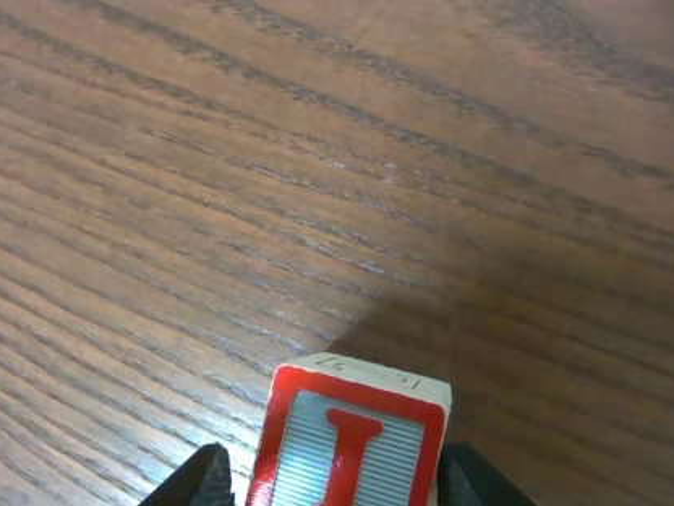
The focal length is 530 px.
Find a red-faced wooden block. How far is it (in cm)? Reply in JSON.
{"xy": [352, 438], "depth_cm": 8.2}
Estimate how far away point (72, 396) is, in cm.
13.3
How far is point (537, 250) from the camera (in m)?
0.11
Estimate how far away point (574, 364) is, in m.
0.10
